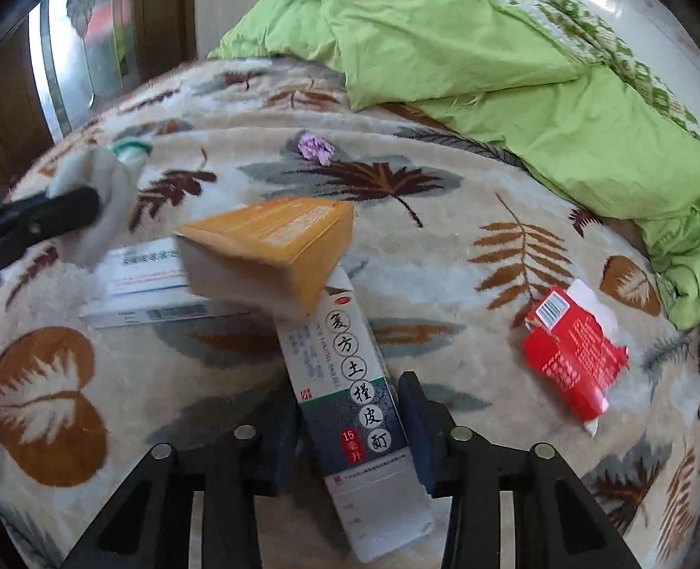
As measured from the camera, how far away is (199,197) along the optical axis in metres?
0.19

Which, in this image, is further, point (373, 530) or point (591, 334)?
point (591, 334)

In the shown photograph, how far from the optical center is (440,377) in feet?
0.46

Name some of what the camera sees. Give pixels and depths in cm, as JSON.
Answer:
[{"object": "orange box", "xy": [271, 250], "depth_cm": 8.4}, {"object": "torn red packet", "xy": [571, 353], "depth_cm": 12.4}, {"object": "flat white box", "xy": [150, 288], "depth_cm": 13.5}, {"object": "grey-and-white medicine box", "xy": [351, 391], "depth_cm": 10.2}]

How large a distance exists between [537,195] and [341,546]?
363 millimetres

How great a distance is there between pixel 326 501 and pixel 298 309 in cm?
8.8

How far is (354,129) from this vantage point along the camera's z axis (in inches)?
10.81

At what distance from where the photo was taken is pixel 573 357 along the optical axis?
0.401ft

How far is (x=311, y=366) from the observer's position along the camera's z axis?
105 mm

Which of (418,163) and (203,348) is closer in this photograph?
(203,348)

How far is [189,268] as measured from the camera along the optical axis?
8.6 cm

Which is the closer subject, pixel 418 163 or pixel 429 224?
pixel 429 224

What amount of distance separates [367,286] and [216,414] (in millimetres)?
108

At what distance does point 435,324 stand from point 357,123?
239 mm

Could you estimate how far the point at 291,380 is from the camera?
0.10 meters

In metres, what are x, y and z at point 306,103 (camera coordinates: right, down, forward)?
(-0.055, -0.230, 0.309)

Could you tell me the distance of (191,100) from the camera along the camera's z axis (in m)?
0.32

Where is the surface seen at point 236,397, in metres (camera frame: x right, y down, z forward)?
(-0.055, 0.054, 0.123)
